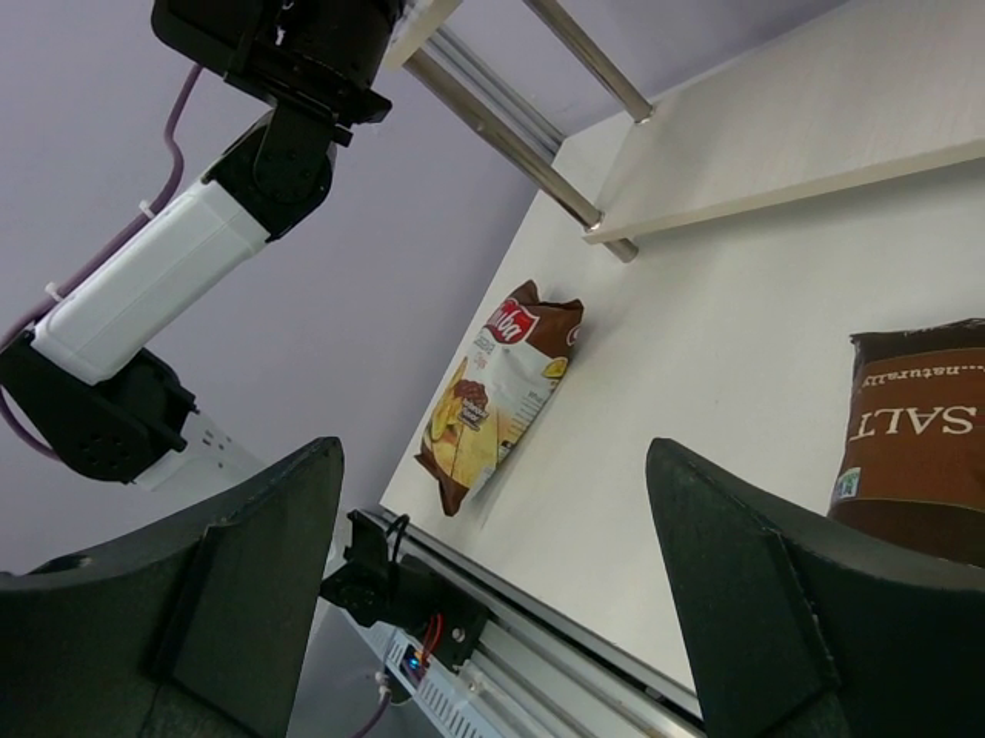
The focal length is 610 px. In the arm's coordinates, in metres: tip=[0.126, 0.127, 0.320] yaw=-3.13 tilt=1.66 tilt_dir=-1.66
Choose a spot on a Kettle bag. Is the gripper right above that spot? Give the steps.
Kettle bag: pixel (922, 438)
Where the gripper would land: right of the picture
Offset right in the picture ≈ 0.057 m (as if seen from straight overhead; perspective puts the point's pixel left of the landing spot)
Offset up in the picture ≈ 0.110 m
Picture right, in the arm's axes = (cos(yaw), sin(yaw)) = (cos(-3.13), sin(-3.13)) = (-1.000, -0.012)
Picture up, in the arm's axes = (-sin(yaw), cos(yaw)) = (0.012, -1.000)
Move = offset right × picture right + offset up × picture up = 0.057 × (-1.000, -0.012) + 0.110 × (0.012, -1.000) = (-0.056, -0.111) m
New position = tip + move = (0.126, 0.127) + (-0.056, -0.111) = (0.070, 0.016) m
Distance to move = √((-0.056)² + (-0.111)²) = 0.124 m
Lined up (within 0.02 m)? 0.124 ≥ 0.02, so no
